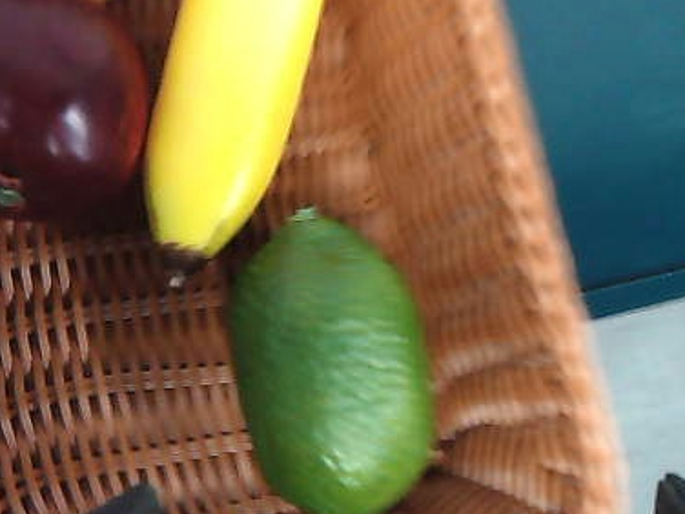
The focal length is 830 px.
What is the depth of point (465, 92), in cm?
23.8
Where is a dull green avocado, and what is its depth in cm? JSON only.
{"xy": [334, 367], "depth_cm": 20.7}
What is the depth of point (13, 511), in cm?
23.2
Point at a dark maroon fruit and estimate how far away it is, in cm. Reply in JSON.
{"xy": [15, 95], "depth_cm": 19.7}
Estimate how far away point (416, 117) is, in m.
0.257
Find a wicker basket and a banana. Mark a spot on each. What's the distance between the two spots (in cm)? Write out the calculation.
Wicker basket: at (525, 230), depth ≈ 22.6 cm
Banana: at (243, 46), depth ≈ 22.7 cm
Offset across the image ≈ 9.2 cm
Depth offset = 22.7 - 22.6 = 0.1 cm
Total distance = sqrt(offset across the image^2 + depth offset^2) = sqrt(9.2^2 + 0.1^2) = 9.2 cm
